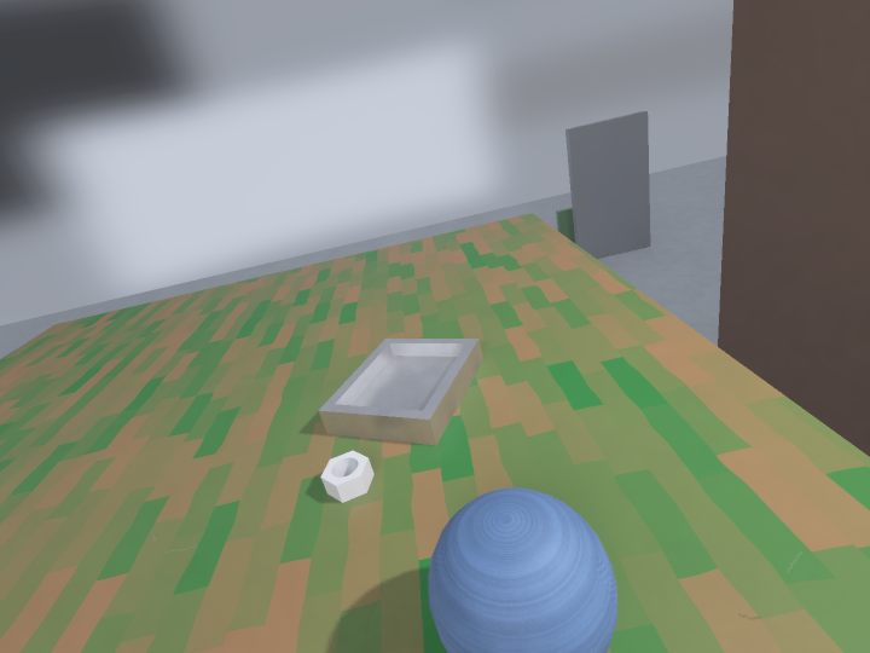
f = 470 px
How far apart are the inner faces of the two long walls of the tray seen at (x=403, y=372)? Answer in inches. 2.8
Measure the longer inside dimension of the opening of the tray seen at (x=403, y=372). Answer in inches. 3.4
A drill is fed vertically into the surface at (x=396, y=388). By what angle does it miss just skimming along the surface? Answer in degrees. 90
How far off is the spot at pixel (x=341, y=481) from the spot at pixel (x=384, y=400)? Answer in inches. 3.4
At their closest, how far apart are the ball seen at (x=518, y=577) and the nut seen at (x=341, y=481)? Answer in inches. 3.6
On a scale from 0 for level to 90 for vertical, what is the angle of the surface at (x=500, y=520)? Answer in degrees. 5
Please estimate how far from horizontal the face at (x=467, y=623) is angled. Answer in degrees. 62
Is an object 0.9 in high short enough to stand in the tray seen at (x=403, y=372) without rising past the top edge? No.
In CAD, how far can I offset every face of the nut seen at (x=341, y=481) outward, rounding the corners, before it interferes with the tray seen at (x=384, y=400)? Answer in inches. 1.0
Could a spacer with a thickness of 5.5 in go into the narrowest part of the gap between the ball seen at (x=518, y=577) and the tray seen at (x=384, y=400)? No.
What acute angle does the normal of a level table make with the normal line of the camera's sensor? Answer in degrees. 65
